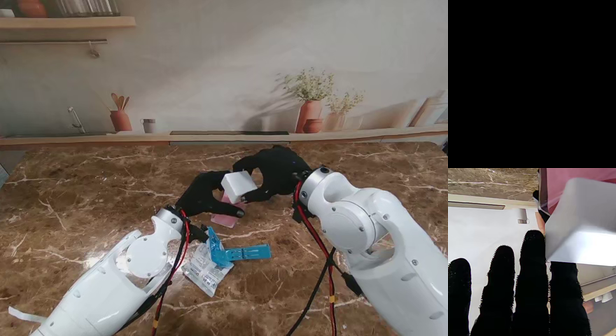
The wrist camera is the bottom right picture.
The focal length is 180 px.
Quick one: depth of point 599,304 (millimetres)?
845mm
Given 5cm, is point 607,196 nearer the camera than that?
no
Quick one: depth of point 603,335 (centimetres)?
80.7cm
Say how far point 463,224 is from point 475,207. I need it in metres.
0.080m
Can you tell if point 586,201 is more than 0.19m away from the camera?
no
